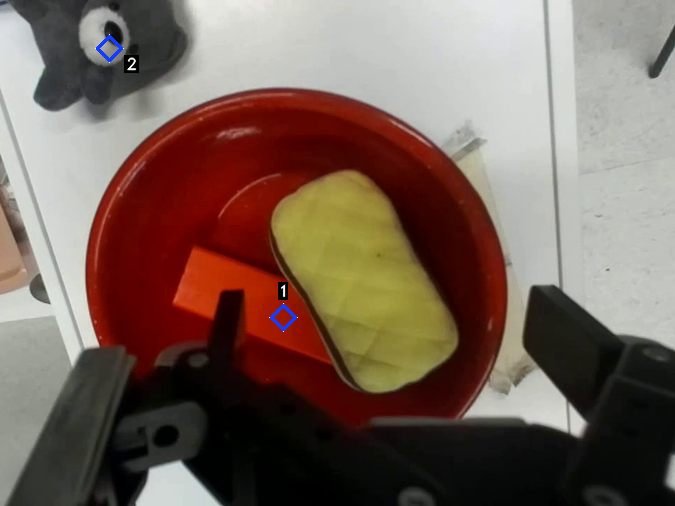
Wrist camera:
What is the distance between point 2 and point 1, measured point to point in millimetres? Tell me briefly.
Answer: ~127 mm
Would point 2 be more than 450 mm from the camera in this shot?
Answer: nope
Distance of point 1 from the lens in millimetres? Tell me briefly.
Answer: Roughly 227 mm from the viewpoint.
